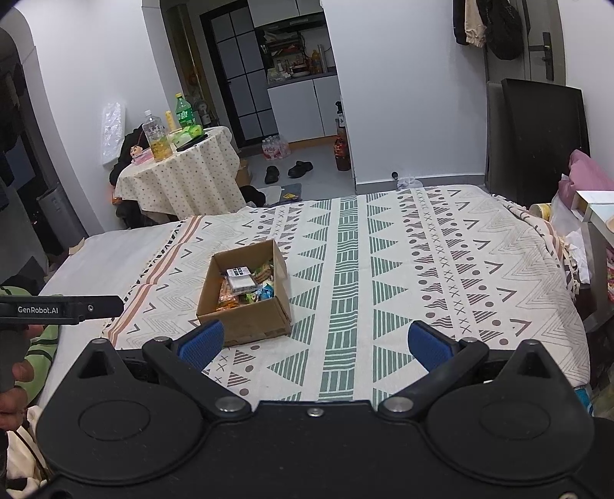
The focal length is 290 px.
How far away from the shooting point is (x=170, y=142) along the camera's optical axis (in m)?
1.105

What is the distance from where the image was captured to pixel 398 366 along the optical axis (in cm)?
41.9

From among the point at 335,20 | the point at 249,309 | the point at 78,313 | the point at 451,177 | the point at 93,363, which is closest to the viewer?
the point at 93,363

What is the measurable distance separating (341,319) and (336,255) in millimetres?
210

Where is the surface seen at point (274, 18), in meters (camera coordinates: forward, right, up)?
(2.144, -0.408, 2.356)

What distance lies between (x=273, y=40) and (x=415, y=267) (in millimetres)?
3197

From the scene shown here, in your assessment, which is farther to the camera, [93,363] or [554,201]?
[554,201]

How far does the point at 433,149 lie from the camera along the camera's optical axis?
1637mm

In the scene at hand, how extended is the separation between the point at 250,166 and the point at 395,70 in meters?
1.830

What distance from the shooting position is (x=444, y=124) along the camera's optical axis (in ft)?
4.994

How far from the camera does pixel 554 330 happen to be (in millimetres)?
354

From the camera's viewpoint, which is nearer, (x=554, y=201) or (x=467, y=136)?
(x=554, y=201)

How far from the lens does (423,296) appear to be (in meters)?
0.529

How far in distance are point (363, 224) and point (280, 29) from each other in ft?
9.392

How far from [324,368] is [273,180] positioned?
2.077 m

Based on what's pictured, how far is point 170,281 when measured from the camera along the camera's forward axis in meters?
0.752

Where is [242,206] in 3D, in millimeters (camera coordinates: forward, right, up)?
(1293, -339, 211)

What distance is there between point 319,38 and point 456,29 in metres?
2.053

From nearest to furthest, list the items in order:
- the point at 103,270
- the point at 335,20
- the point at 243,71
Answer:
1. the point at 103,270
2. the point at 335,20
3. the point at 243,71

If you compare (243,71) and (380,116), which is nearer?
(380,116)

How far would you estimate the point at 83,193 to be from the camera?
1.370 metres

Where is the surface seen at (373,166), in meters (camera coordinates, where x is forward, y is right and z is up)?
(1.783, 0.384, 0.555)

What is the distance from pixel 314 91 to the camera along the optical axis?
8.369ft
